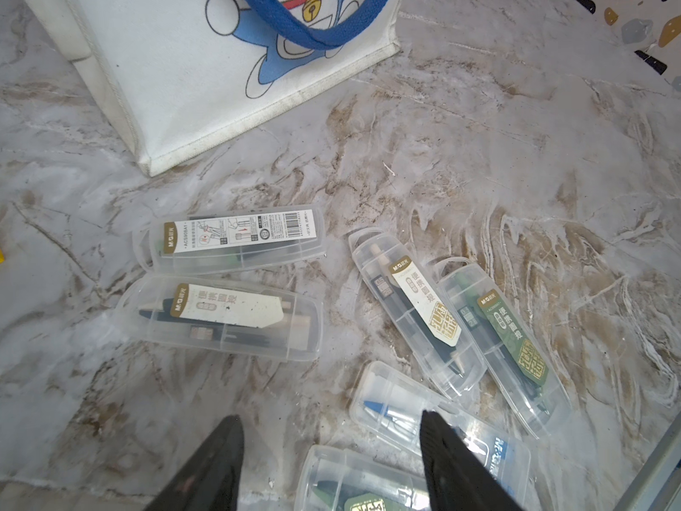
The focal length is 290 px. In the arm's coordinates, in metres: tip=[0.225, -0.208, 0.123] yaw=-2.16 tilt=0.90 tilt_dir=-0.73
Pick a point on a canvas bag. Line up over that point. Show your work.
Canvas bag: at (191, 70)
Where the gripper would land: (307, 414)
Offset right in the picture ≈ -0.098 m
Offset up in the picture ≈ 0.216 m
Picture right, in the arm's axes = (cos(yaw), sin(yaw)) = (cos(-2.16), sin(-2.16)) = (-0.556, -0.831)
Picture up, in the arm's axes = (-sin(yaw), cos(yaw)) = (0.831, -0.556)
Move = offset right · picture right + offset up · picture up = -0.098 · (-0.556, -0.831) + 0.216 · (0.831, -0.556) = (0.234, -0.039) m
New position = tip + move = (0.225, -0.208) + (0.234, -0.039) = (0.459, -0.247) m
Length of the move = √(0.234² + (-0.039)²) = 0.237 m
Lined up before the move (within 0.02 m)? 0.237 ≥ 0.02, so no
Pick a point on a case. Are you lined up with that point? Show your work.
Case: at (290, 337)
Where the gripper would land: (307, 414)
Offset right in the picture ≈ -0.014 m
Offset up in the picture ≈ 0.048 m
Picture right, in the arm's axes = (cos(yaw), sin(yaw)) = (cos(-2.16), sin(-2.16)) = (-0.556, -0.831)
Picture up, in the arm's axes = (-sin(yaw), cos(yaw)) = (0.831, -0.556)
Move = offset right · picture right + offset up · picture up = -0.014 · (-0.556, -0.831) + 0.048 · (0.831, -0.556) = (0.048, -0.015) m
New position = tip + move = (0.225, -0.208) + (0.048, -0.015) = (0.273, -0.223) m
Length of the move = √(0.048² + (-0.015)²) = 0.050 m
Lined up (within 0.02 m)? 0.050 ≥ 0.02, so no
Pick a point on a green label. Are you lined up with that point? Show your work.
Green label: at (528, 359)
Where the gripper would land: (307, 414)
Offset right in the picture ≈ 0.167 m
Offset up in the picture ≈ 0.034 m
Picture right, in the arm's axes = (cos(yaw), sin(yaw)) = (cos(-2.16), sin(-2.16)) = (-0.556, -0.831)
Picture up, in the arm's axes = (-sin(yaw), cos(yaw)) = (0.831, -0.556)
Move = offset right · picture right + offset up · picture up = 0.167 · (-0.556, -0.831) + 0.034 · (0.831, -0.556) = (-0.065, -0.158) m
New position = tip + move = (0.225, -0.208) + (-0.065, -0.158) = (0.160, -0.366) m
Length of the move = √((-0.065)² + (-0.158)²) = 0.171 m
Lined up (within 0.02 m)? 0.171 ≥ 0.02, so no
